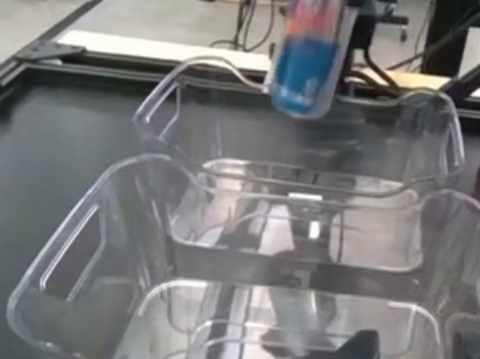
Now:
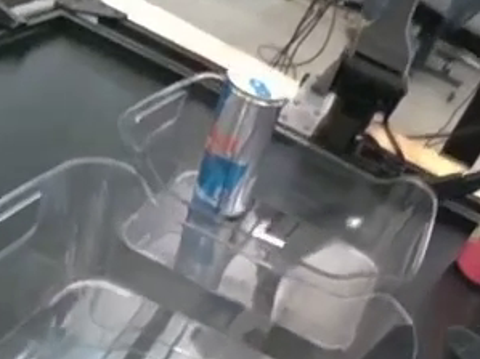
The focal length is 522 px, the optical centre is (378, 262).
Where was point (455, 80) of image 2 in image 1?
[401, 19]
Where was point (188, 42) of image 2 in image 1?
[152, 52]
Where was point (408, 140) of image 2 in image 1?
[391, 70]
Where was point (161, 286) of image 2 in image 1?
[223, 267]
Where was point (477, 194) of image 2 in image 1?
[476, 94]
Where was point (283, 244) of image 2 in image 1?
[316, 195]
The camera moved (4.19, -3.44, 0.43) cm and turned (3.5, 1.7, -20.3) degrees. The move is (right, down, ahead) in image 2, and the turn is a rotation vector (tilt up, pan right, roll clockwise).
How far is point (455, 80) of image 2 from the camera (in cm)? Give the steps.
Same point in image 1: (401, 19)
Lens distortion: small
Without the rotation = (401, 19) rotated by (-3.5, -1.7, 20.3) degrees = (460, 76)
Shift in x = 460 - 455 = 5 px, too small to triangulate
Estimated depth ~ 344.9 cm
